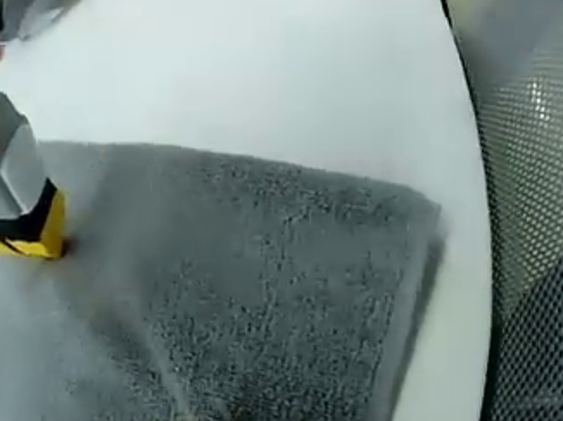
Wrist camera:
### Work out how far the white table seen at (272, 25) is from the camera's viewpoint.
9.0 inches

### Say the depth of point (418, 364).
4.4 inches

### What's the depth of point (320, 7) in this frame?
9.1 inches

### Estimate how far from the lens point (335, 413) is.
4.1 inches

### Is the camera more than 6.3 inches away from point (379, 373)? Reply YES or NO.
NO

